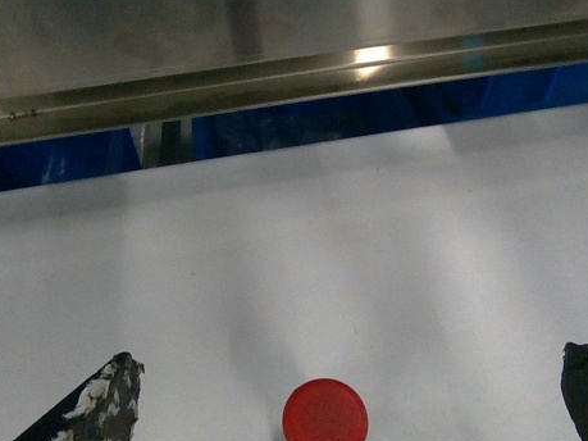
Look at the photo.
<question>If I'm looking through this camera, how far away is the red button at pixel x=324, y=424 in centimetres?</question>
<answer>22.0</answer>
<question>depth from camera for the point at x=343, y=426
Use centimetres.</question>
<answer>22.0</answer>
<question>Does the point at x=396, y=209 appear closer to the camera than the point at x=163, y=0 in this picture? Answer yes or no.</question>
<answer>no</answer>
<question>Taking the point at x=90, y=418 as the reference, how far behind it is the point at x=547, y=299 in depth in centimetres?</question>
<answer>25.4</answer>
<question>What's the distance to the point at x=141, y=250 from the camera position in centimetres?</question>
<answer>37.5</answer>
<question>Please tell me the depth of the point at x=451, y=231 as seen from the camera. Use centimetres.</question>
<answer>36.9</answer>
